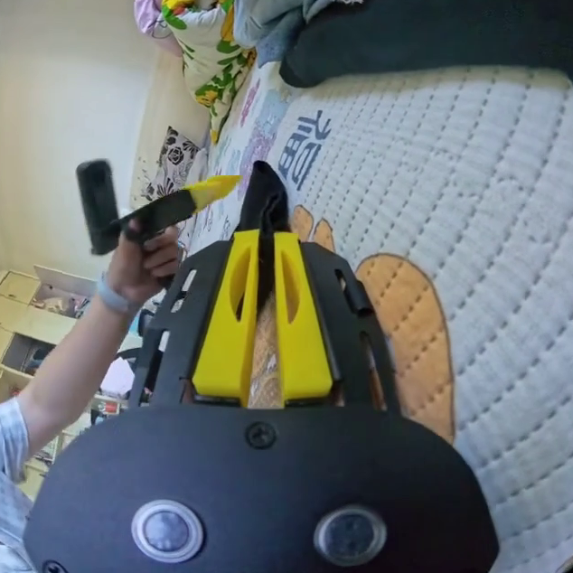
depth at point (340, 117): 13.5 cm.
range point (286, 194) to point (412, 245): 12.5 cm.
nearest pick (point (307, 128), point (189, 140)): Point (307, 128).
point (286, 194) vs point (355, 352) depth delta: 11.2 cm.
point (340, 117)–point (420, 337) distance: 13.5 cm.
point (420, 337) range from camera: 7.5 cm.
